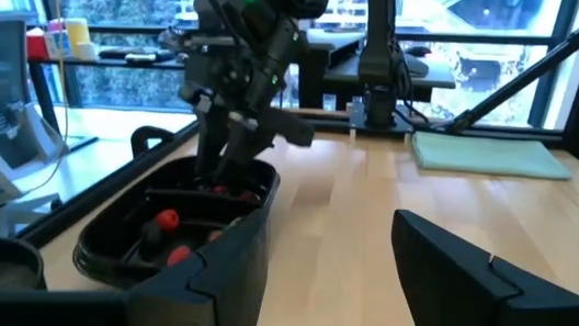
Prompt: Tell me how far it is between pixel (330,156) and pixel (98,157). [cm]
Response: 255.9 centimetres

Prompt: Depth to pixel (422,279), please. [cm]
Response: 8.2 centimetres

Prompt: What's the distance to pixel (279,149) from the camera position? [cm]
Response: 64.2 centimetres

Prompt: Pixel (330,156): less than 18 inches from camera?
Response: no

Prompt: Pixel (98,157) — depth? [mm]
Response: 2687 millimetres

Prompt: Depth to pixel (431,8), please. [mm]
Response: 2820 millimetres

